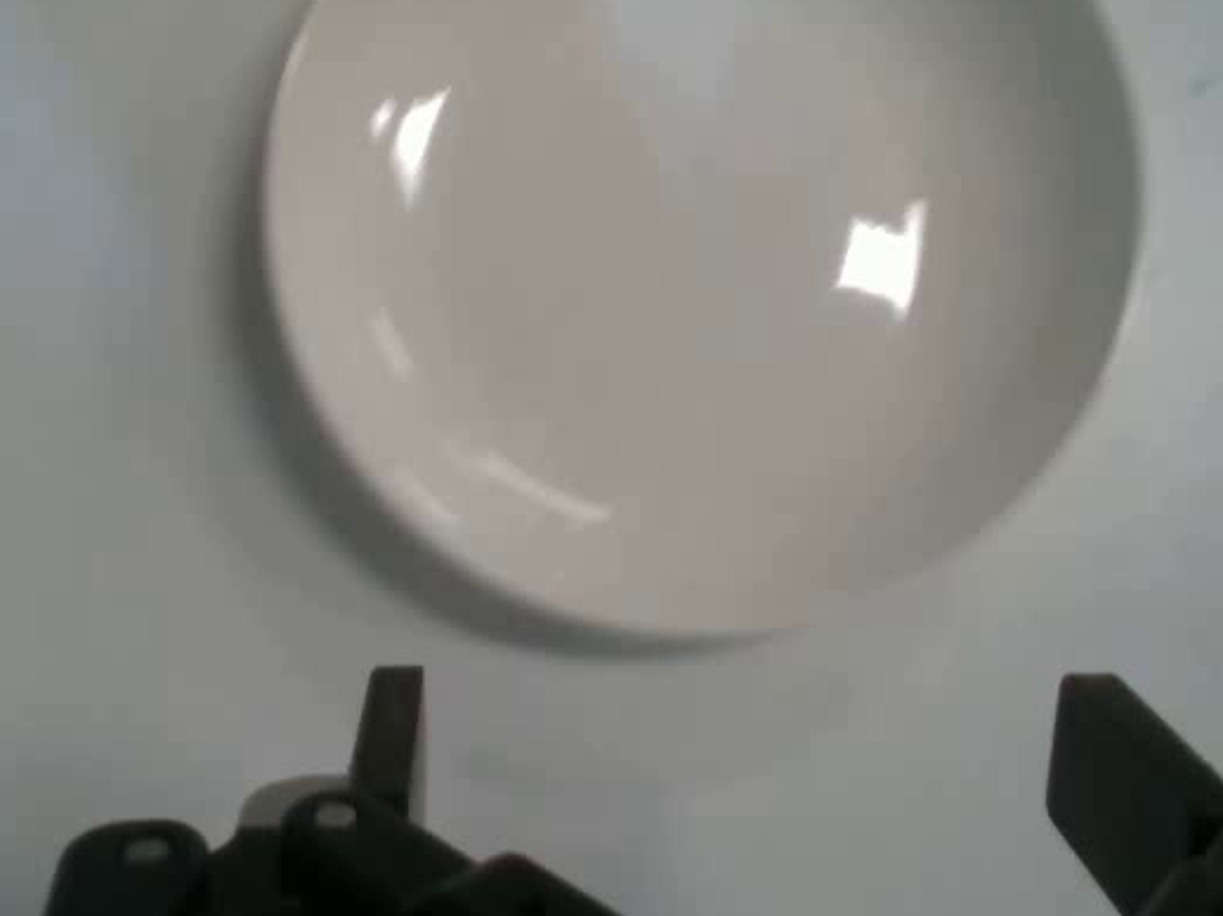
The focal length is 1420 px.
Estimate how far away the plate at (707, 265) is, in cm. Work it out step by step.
Physical span ≈ 18.7 cm
Edges: (239, 283), (1129, 283)
Span in pixels = 1129 - 239 = 890 px
Distance from the camera = focal length · physical span / span in pixels = 1420 · 18.7 / 890 = 29.8 cm
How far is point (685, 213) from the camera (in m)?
0.308
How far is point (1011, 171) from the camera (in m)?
0.303
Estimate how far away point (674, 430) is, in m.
0.303
